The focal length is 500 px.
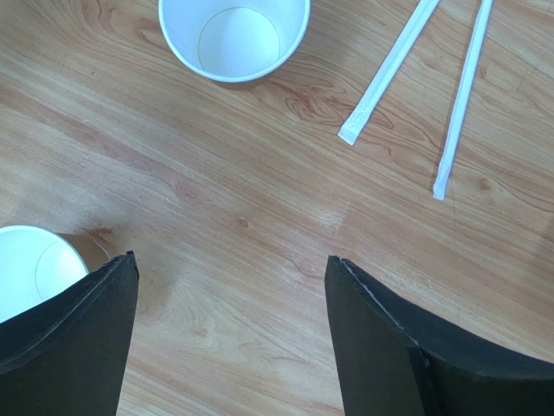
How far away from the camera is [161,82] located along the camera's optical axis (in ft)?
1.23

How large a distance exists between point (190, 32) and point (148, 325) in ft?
0.72

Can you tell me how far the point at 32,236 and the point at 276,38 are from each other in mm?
224

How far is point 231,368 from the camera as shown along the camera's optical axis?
381 mm

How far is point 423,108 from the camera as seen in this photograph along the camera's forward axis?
384mm

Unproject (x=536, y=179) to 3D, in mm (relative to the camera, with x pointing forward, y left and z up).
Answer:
(387, -193, 21)

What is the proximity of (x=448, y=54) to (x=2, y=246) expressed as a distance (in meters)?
0.34

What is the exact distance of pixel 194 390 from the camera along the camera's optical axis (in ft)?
1.25

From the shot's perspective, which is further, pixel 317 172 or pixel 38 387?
pixel 317 172

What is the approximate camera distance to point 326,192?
382mm

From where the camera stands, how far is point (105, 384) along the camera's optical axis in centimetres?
11.1

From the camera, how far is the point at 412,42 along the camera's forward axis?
0.38 metres

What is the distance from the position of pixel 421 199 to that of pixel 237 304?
0.16 meters

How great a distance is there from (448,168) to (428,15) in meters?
0.12

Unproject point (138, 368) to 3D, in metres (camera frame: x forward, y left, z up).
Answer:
(0.379, 0.108, -0.125)

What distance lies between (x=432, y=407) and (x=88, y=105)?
36.3 cm

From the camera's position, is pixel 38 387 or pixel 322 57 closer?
pixel 38 387

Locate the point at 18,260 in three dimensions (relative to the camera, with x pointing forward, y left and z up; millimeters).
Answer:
(337, 184, -38)

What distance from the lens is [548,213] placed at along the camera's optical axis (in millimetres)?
388

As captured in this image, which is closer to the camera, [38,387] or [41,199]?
[38,387]

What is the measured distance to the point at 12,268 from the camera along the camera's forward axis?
1.087 ft
